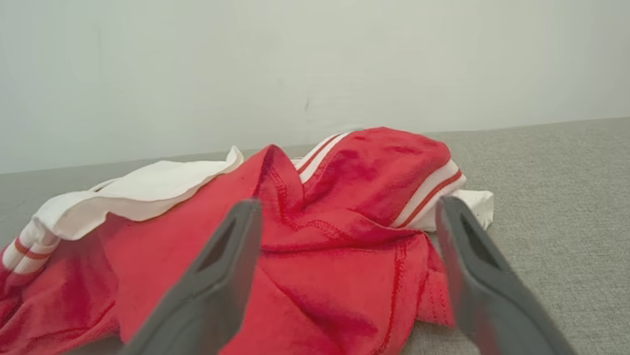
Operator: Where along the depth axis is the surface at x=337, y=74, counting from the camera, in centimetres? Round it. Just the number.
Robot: 62
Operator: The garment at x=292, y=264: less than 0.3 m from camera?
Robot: Yes
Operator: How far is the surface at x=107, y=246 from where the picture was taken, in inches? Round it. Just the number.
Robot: 10
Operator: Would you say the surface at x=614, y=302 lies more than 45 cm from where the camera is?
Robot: No
